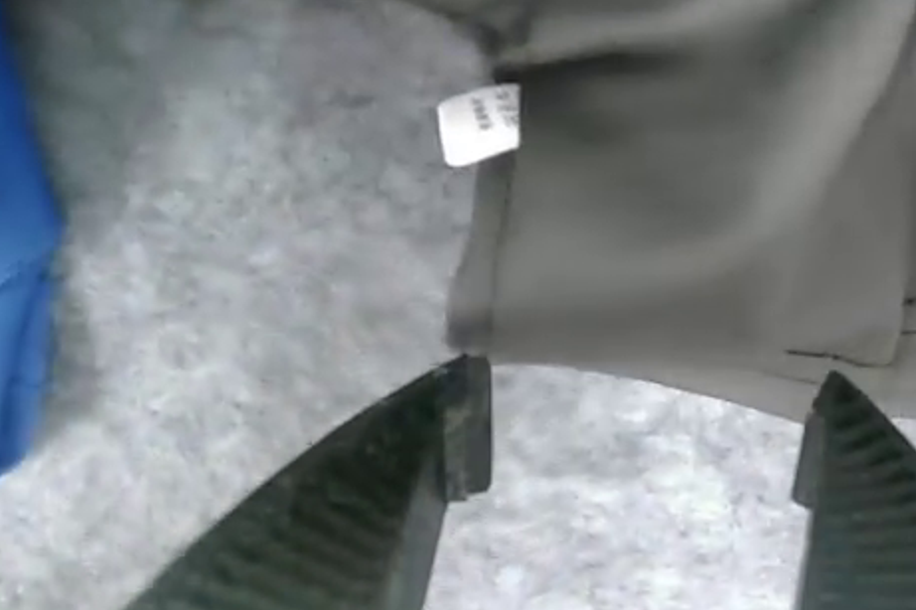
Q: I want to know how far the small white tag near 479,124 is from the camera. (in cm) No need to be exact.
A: About 15 centimetres
